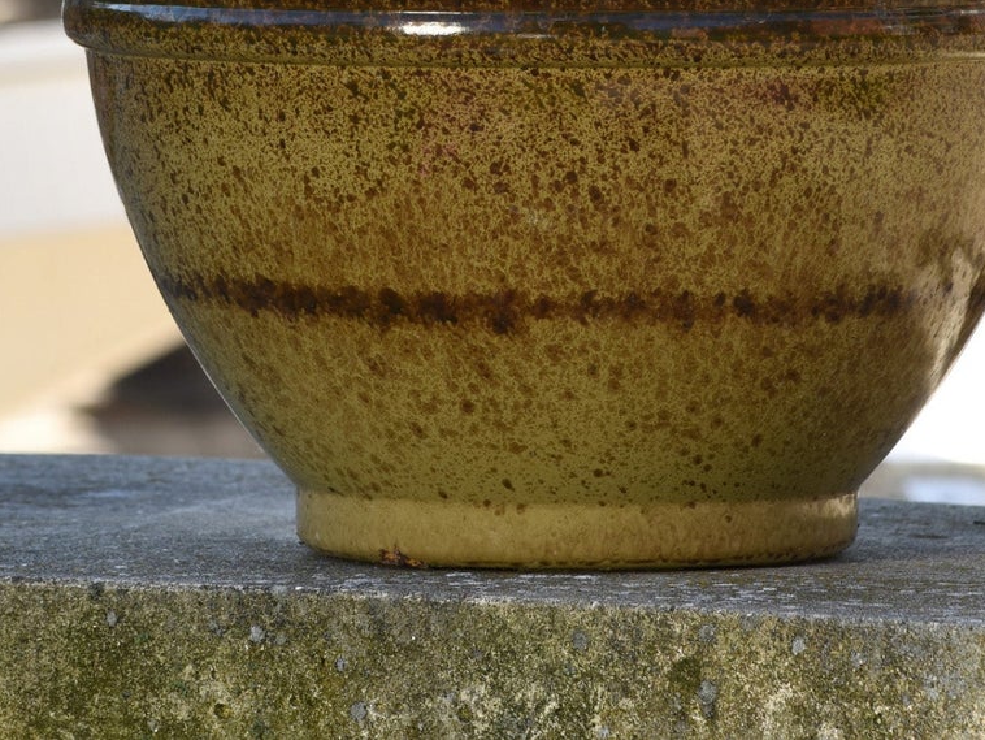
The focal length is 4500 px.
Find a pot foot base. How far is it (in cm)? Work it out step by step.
Location: (577, 532)
Edge pixels: (299, 532), (851, 532)
Apparent span = 851 - 299 = 552 px
True span ≈ 16.0 cm
Depth = focal length · true span / apparent span = 4500 · 16.0 / 552 = 130.4 cm
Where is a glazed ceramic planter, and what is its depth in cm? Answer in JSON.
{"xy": [571, 143], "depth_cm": 126.1}
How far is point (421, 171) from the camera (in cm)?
126.6
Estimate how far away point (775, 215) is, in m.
1.268
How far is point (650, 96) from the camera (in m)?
1.256
